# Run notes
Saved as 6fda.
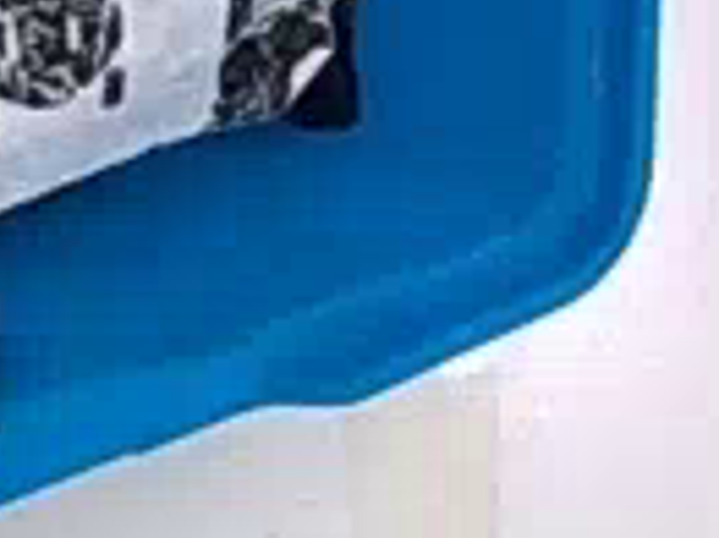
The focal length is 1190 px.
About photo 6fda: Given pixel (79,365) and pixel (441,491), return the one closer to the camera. Pixel (79,365)
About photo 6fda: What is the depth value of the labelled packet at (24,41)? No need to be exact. Around 18 centimetres
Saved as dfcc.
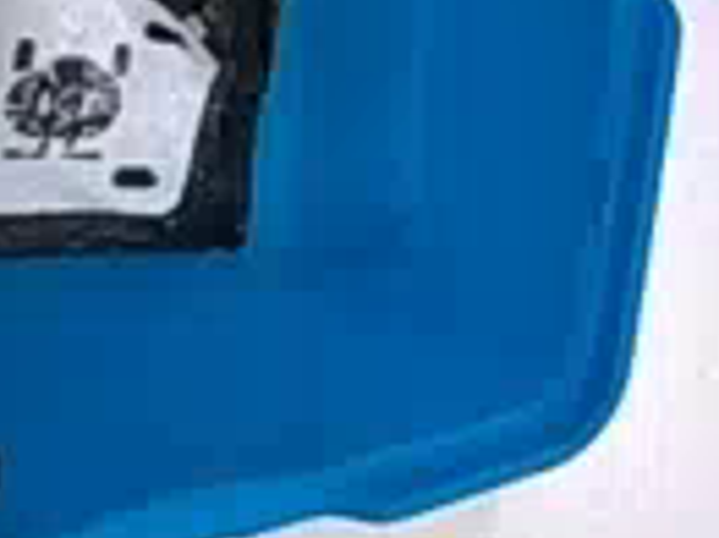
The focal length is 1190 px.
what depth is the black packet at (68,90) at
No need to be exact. Around 25 centimetres
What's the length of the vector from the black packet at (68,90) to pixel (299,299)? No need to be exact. Around 10 centimetres
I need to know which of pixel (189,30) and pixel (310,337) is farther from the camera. Pixel (310,337)
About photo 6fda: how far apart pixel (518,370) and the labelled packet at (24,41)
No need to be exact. Around 20 centimetres
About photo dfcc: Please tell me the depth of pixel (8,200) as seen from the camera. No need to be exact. Around 26 centimetres
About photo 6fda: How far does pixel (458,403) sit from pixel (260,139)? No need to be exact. Around 11 centimetres
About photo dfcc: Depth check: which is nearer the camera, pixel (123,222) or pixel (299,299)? Pixel (123,222)
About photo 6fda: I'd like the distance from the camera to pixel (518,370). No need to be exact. Around 34 centimetres
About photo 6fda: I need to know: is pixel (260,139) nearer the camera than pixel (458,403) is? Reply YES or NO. YES
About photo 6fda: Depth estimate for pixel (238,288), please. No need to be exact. Around 21 centimetres
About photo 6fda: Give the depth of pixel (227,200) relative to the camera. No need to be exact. Around 23 centimetres
